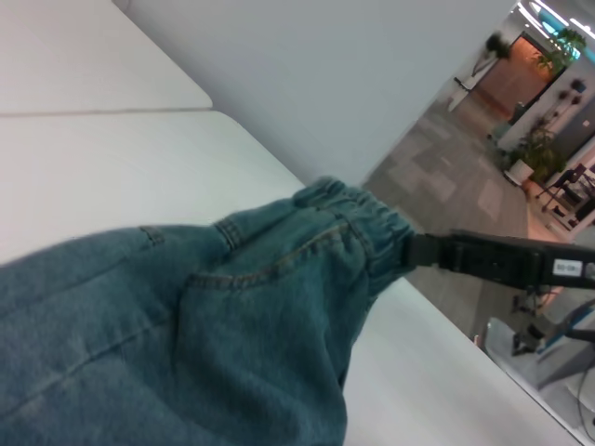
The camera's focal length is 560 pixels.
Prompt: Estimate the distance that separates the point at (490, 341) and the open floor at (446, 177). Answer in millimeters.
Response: Approximately 2550 millimeters.

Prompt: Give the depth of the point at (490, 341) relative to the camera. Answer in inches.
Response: Roughly 79.5 inches.

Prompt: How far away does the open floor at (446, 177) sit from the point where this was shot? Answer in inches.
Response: Maybe 173.0 inches.

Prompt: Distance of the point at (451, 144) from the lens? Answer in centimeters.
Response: 561.5 centimeters from the camera.

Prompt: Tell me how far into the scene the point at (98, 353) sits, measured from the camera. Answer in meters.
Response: Roughly 0.299 meters from the viewpoint.

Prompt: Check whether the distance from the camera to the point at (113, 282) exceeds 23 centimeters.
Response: Yes.

